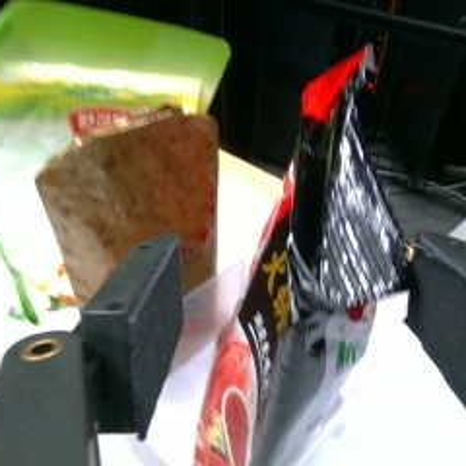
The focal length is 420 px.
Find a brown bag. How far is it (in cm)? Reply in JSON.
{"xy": [127, 189], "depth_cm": 19.1}
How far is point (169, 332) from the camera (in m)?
0.091
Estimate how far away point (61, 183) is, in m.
0.176
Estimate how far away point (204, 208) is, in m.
0.233
